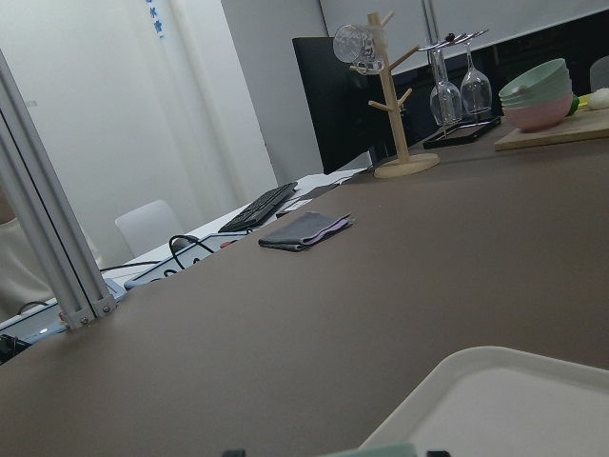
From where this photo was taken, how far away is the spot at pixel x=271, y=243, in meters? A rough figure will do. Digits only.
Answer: 0.73
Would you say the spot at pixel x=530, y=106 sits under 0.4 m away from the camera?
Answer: no
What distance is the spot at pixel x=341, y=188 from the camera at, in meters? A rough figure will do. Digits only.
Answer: 1.01
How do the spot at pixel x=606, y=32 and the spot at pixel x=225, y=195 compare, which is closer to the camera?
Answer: spot at pixel x=606, y=32
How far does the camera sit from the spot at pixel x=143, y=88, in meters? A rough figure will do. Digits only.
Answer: 2.62
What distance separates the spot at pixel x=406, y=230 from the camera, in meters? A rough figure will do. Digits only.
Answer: 0.62
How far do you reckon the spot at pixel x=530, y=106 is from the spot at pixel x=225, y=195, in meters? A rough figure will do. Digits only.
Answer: 2.17
